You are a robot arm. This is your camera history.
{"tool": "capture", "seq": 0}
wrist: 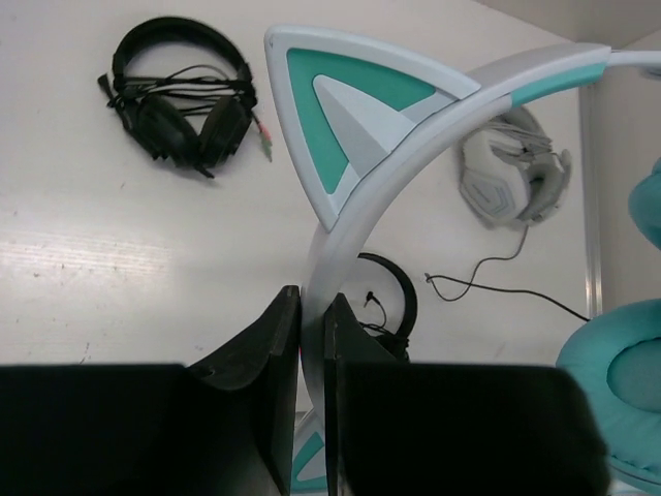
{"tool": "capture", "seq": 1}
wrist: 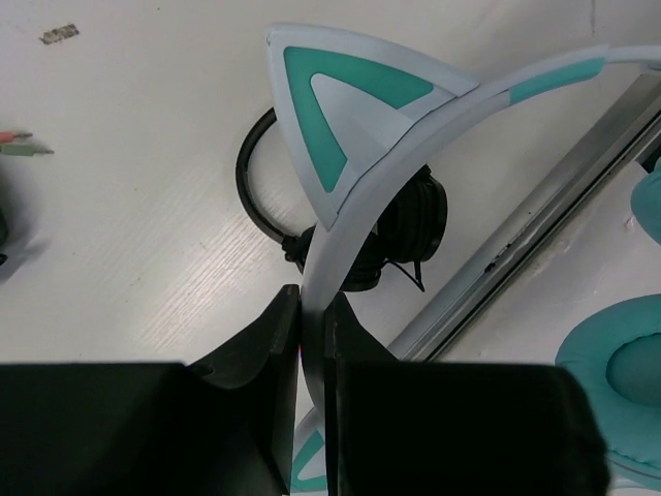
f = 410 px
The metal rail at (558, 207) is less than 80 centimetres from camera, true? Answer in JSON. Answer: {"value": true}
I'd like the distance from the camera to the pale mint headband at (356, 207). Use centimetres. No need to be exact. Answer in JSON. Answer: {"value_cm": 11}
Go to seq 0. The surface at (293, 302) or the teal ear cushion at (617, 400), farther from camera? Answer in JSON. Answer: {"value": "teal ear cushion at (617, 400)"}
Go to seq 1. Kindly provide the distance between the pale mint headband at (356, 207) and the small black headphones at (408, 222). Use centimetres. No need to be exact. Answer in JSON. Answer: {"value_cm": 19}
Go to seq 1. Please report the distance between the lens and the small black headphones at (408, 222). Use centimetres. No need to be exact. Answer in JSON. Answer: {"value_cm": 30}
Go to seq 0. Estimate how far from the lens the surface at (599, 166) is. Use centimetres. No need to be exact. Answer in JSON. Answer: {"value_cm": 85}
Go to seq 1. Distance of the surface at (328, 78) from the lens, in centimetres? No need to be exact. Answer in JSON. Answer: {"value_cm": 10}
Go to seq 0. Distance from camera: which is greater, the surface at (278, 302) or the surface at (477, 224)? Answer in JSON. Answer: {"value": "surface at (477, 224)"}
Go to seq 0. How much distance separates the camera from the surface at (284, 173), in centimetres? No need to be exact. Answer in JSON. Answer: {"value_cm": 55}
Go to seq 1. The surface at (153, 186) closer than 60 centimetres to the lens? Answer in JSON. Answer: {"value": true}
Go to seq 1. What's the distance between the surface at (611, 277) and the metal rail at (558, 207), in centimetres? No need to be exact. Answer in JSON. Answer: {"value_cm": 8}
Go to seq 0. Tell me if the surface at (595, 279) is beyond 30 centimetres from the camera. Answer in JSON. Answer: {"value": true}
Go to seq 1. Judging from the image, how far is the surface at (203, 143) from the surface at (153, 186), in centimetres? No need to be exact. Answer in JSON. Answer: {"value_cm": 6}
